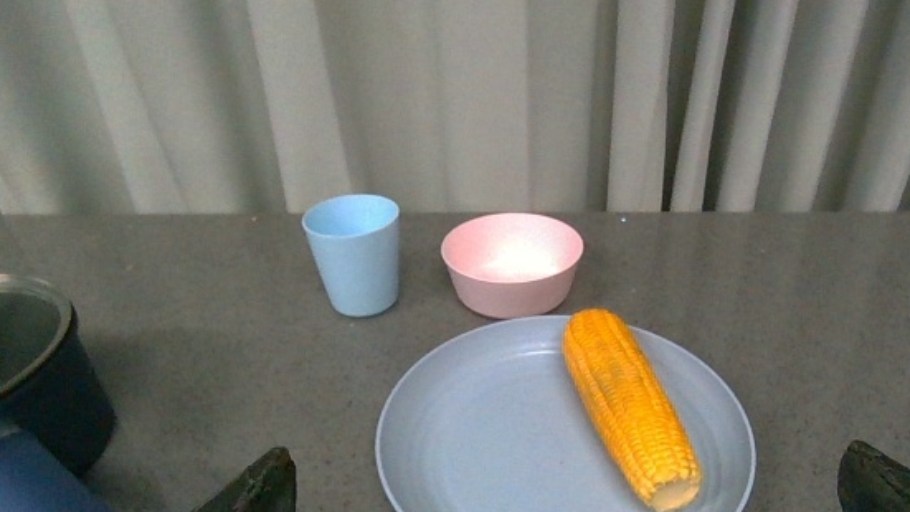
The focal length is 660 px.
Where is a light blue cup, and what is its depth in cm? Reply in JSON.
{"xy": [357, 248], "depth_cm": 50.6}
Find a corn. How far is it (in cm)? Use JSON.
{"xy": [630, 407], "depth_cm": 38.5}
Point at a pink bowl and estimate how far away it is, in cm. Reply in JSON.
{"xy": [512, 261], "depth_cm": 60.8}
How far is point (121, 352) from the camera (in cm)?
52.1
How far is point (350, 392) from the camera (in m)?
0.48
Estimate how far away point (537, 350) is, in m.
0.49
